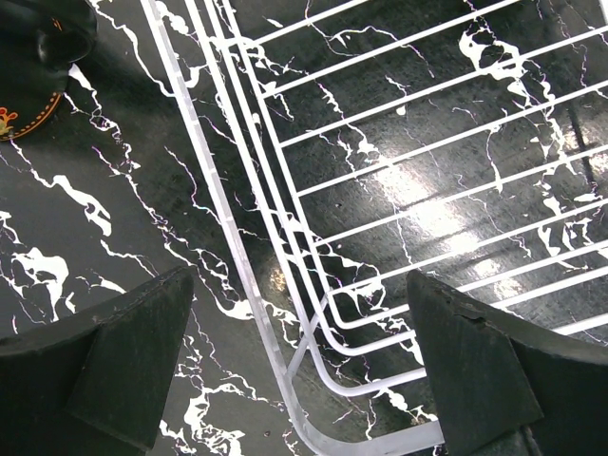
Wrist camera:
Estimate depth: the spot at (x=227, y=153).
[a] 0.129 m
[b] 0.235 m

b

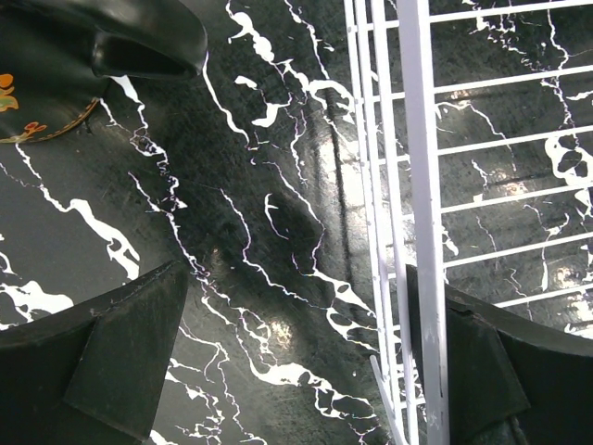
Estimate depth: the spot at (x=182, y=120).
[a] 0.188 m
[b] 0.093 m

a

